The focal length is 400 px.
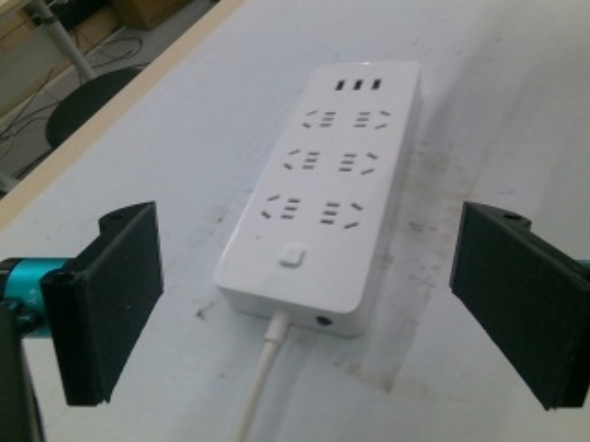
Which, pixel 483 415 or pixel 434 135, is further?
pixel 434 135

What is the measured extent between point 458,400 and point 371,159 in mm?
144

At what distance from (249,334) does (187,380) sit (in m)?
0.044

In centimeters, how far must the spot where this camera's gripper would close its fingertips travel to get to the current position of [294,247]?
11.5

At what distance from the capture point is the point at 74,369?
7.1 centimetres

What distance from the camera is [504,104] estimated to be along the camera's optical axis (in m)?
0.304

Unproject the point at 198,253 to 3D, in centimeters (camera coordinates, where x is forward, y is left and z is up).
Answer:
(28.4, 7.0, -2.3)

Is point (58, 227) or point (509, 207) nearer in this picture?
point (509, 207)

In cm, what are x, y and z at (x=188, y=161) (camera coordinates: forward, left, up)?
(35.3, 9.5, 5.4)

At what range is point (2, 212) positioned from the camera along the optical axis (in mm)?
379

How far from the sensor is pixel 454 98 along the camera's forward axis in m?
0.321

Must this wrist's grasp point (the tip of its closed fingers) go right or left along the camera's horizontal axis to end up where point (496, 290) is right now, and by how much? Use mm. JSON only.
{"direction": "right", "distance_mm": 43}

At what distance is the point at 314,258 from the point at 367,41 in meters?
0.279

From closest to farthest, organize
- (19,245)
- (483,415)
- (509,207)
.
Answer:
1. (483,415)
2. (509,207)
3. (19,245)

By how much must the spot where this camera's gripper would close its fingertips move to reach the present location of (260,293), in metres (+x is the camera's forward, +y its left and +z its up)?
(0.101, 0.021, -0.032)

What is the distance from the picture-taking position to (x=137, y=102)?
17.57 inches

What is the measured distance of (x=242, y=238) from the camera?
0.242 meters

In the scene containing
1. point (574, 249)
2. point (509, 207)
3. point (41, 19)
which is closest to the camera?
point (574, 249)

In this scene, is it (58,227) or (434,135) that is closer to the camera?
(434,135)

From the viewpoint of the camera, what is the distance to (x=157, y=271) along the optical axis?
0.344 ft

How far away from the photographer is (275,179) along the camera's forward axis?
0.268m

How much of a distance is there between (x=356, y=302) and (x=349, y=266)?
0.072 ft

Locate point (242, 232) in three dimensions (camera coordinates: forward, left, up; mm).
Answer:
(245, 33, -7)

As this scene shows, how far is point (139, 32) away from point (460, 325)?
2788mm

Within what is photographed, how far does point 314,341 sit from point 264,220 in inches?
3.05

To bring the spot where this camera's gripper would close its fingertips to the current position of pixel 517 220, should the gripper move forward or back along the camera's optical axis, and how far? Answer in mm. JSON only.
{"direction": "back", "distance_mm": 18}

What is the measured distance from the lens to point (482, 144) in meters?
0.285
